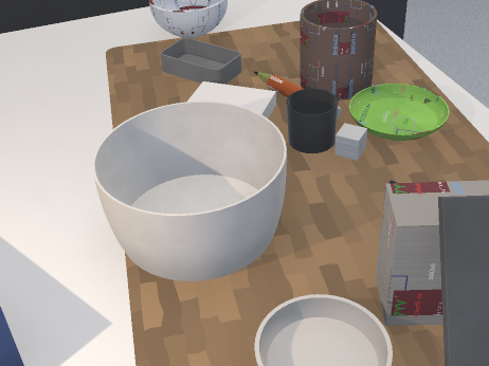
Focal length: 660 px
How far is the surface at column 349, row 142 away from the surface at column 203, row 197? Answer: 140 millimeters
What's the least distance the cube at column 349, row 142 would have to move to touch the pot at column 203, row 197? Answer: 79 millimeters
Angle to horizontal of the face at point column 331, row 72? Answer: 90°
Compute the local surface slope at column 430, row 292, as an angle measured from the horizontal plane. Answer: 90°
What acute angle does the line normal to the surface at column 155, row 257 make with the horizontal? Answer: 10°
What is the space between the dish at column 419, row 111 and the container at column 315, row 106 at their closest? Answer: 20 millimeters
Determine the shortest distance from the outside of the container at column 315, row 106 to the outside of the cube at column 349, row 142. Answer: 6 millimeters
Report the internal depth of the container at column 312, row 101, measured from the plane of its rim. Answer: 41 millimeters
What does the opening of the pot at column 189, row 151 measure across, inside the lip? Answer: 142 millimeters
